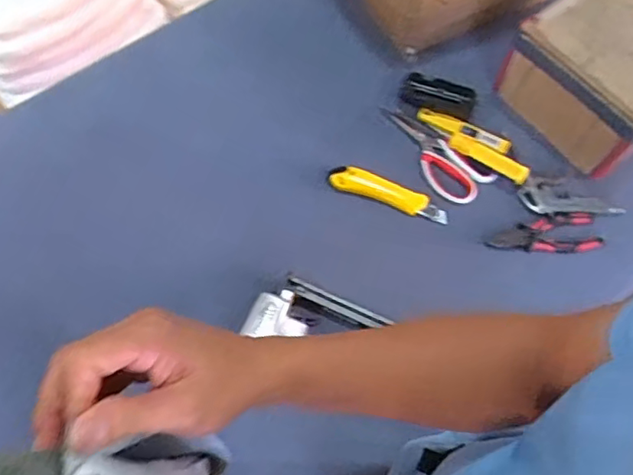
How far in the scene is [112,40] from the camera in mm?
1329

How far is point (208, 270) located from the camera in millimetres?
792

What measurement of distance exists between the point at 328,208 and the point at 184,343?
48.7 centimetres

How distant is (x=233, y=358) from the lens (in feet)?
1.116

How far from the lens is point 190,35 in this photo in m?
0.862

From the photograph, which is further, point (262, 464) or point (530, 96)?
point (530, 96)

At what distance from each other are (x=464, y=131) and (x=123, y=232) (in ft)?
1.623

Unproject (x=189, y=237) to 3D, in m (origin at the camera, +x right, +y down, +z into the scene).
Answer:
(-0.172, 0.001, 0.789)

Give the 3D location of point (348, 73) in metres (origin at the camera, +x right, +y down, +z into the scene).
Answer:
(0.049, -0.247, 0.882)

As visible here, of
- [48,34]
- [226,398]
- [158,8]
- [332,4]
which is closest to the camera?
[226,398]

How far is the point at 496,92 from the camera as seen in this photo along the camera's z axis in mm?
851

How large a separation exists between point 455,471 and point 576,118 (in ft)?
1.738

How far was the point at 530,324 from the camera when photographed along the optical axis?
0.413 meters

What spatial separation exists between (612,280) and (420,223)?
0.264 meters

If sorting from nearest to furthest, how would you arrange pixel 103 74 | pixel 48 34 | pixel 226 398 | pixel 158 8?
pixel 226 398
pixel 103 74
pixel 48 34
pixel 158 8

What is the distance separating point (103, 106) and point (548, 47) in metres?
0.598

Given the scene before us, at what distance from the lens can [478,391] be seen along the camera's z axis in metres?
0.404

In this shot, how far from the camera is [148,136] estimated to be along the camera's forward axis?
831 millimetres

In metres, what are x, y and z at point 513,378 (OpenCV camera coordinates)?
(0.136, 0.096, 0.401)

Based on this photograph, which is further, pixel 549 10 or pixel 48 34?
pixel 48 34

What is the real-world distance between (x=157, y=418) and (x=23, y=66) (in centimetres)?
129.3

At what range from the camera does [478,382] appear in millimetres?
402

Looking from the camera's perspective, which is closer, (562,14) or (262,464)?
(262,464)
